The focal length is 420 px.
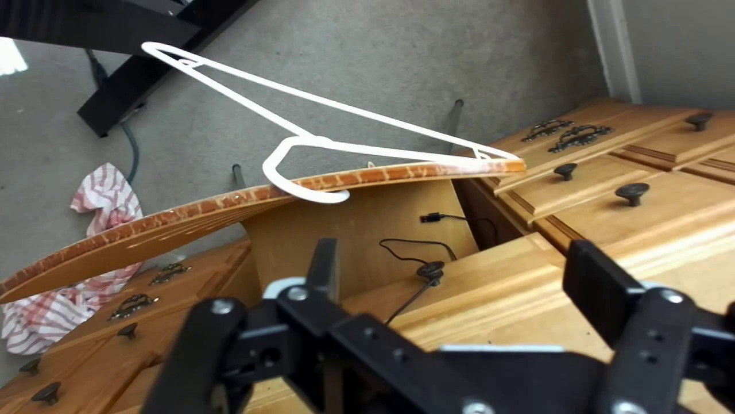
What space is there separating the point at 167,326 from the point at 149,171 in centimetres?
57.1

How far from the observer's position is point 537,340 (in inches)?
14.10

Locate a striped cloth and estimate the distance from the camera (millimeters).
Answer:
(109, 198), 1071 millimeters

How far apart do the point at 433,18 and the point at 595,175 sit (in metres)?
0.60

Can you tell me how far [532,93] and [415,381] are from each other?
3.509ft

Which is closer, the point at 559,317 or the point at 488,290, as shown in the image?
the point at 559,317

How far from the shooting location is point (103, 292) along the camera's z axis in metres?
1.13

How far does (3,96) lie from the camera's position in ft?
3.44

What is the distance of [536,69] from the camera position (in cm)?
101.1

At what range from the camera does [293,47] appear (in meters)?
1.00

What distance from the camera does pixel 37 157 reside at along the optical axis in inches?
42.82

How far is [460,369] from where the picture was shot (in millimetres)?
88

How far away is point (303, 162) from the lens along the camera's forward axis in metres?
1.08

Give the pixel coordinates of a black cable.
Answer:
(419, 241)

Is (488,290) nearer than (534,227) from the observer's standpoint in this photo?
Yes

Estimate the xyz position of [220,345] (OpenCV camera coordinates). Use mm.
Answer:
(-33, 30, 93)

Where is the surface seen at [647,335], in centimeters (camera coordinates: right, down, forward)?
(6.0, 2.7, 9.1)

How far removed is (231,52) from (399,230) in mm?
637

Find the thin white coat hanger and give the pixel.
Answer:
[355,112]

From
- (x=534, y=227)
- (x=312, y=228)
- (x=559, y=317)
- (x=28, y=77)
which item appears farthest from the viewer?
(x=28, y=77)
